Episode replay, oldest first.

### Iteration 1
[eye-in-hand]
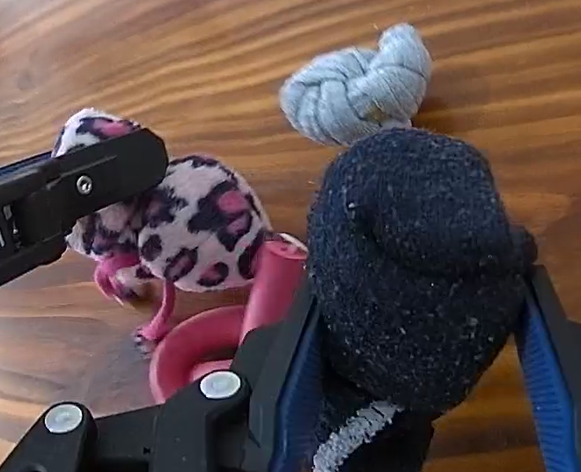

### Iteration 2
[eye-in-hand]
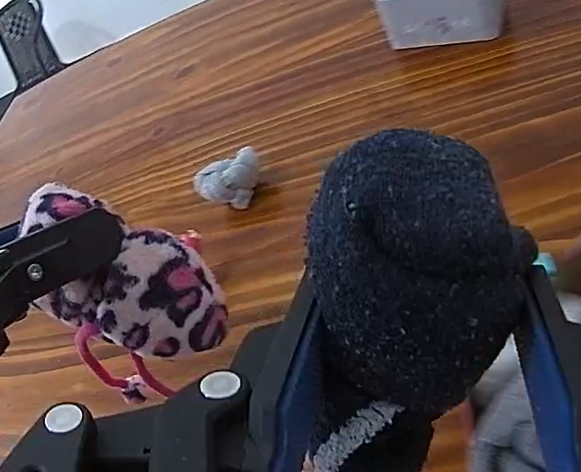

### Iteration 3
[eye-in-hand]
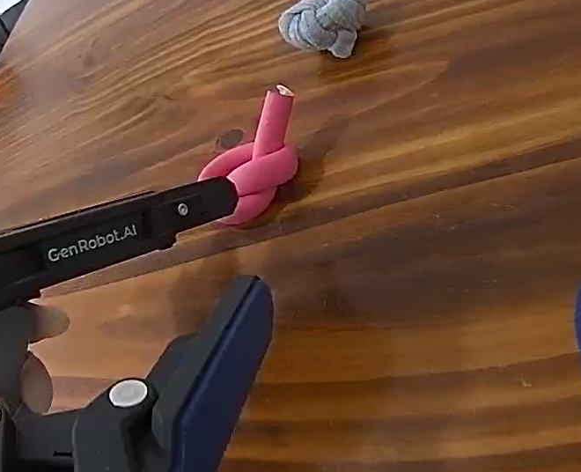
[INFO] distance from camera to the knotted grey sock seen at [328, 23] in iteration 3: 30.3 centimetres
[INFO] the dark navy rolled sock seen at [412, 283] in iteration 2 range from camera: 9.2 centimetres
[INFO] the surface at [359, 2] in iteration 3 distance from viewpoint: 30.5 centimetres
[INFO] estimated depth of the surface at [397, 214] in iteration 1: 9.5 centimetres
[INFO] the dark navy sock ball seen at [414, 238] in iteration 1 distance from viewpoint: 9.2 centimetres
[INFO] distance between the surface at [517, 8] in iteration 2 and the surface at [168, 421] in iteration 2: 50.6 centimetres
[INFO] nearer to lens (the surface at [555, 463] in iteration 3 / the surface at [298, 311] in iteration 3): the surface at [555, 463] in iteration 3
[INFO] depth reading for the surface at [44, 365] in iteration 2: 46.1 centimetres
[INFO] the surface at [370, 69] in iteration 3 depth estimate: 30.9 centimetres
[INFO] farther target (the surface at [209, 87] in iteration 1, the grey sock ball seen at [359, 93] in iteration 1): the surface at [209, 87] in iteration 1
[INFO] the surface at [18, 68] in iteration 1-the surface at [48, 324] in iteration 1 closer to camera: the surface at [48, 324] in iteration 1
